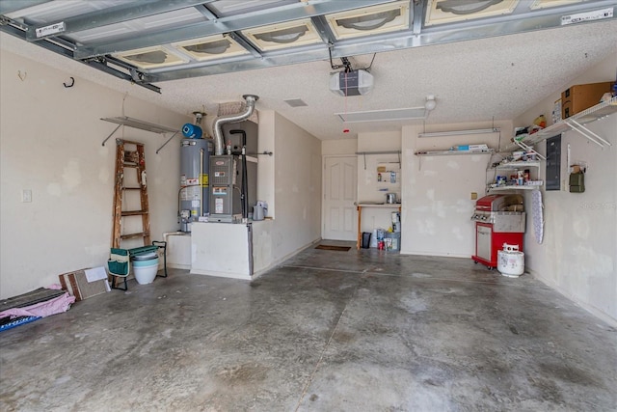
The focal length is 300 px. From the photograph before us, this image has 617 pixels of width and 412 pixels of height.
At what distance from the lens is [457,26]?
7.20ft

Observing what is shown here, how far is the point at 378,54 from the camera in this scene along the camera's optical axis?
3061mm

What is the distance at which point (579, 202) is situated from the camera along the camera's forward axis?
3436 mm

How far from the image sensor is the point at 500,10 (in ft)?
6.78

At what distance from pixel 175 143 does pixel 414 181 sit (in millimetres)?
4662

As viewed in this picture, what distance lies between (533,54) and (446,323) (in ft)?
9.36

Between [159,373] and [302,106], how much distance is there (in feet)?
13.3

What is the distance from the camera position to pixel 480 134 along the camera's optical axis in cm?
589

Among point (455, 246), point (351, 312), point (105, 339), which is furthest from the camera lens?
point (455, 246)

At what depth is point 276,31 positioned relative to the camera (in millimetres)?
2395

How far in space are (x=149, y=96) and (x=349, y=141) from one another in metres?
4.82

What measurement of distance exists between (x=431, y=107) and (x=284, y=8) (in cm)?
333

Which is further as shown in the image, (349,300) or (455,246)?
(455,246)

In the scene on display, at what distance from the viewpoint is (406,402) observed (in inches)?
72.7

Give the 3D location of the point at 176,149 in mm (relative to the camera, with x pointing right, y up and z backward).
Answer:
(-2310, 998, -5293)

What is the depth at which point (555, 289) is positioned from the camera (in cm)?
392

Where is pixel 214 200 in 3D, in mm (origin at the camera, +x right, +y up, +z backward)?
(-1459, 90, -4680)

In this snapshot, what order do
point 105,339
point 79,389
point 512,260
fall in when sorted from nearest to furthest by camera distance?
point 79,389
point 105,339
point 512,260

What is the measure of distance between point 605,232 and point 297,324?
3211 millimetres

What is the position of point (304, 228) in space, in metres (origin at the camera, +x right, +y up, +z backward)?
(-0.10, -0.50, -6.75)

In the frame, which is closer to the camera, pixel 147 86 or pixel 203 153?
pixel 147 86

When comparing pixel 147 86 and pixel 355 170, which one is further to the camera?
pixel 355 170

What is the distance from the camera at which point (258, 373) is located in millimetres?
2139
